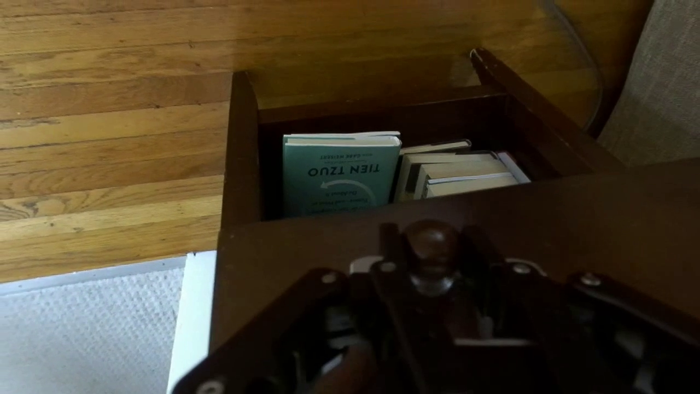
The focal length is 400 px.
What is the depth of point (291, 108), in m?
0.597
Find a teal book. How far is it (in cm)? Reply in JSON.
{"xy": [339, 166], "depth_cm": 56.0}
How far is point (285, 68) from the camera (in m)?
0.698
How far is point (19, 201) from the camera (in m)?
0.770
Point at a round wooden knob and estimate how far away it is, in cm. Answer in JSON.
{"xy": [431, 237], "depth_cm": 16.4}
